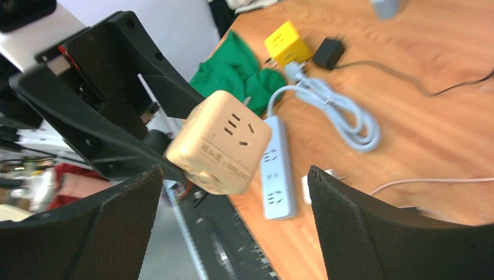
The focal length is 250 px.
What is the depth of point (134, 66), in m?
0.224
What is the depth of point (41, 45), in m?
0.177
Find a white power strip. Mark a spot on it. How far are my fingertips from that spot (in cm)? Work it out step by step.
Where the fingertips would meet: pixel (234, 171), depth ≈ 14.9 cm
White power strip: pixel (278, 191), depth ≈ 38.2 cm
Forward = object depth - fingertip depth = 38.2 - 14.9 = 23.3 cm
Right of the fingertips ≈ 5.8 cm
Down from the fingertips ≈ 6.0 cm
Distance = √(forward² + right² + down²) = √(23.3² + 5.8² + 6.0²) = 24.7 cm
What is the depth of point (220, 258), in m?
0.438
